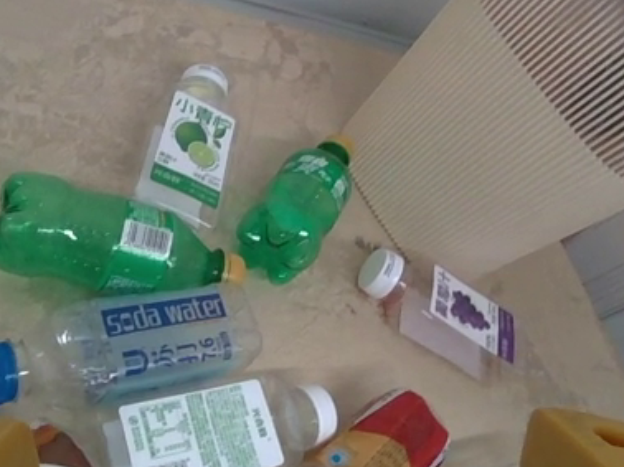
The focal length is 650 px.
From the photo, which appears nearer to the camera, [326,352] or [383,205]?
[326,352]

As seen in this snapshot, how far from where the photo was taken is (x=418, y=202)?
1.870ft

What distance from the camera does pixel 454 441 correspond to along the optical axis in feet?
1.731

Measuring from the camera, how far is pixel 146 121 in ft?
1.663

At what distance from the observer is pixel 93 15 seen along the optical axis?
53.1 centimetres

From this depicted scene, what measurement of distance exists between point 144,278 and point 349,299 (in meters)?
0.205

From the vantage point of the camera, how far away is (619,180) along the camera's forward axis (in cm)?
47.6

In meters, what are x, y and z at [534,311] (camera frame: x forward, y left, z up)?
(0.681, -0.228, -0.079)

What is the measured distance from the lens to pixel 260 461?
37.5 cm

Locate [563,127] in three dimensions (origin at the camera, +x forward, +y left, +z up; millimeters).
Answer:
(466, -178, 75)

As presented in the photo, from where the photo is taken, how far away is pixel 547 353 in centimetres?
65.8

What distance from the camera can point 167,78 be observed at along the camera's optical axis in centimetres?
54.4

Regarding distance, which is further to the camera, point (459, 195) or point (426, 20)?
point (426, 20)

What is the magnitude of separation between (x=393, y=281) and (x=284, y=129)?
0.181 m

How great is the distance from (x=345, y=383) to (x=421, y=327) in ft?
0.300

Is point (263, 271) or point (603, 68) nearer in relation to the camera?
point (603, 68)

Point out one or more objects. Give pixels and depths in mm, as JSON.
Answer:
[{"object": "bin", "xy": [540, 129], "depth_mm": 476}]
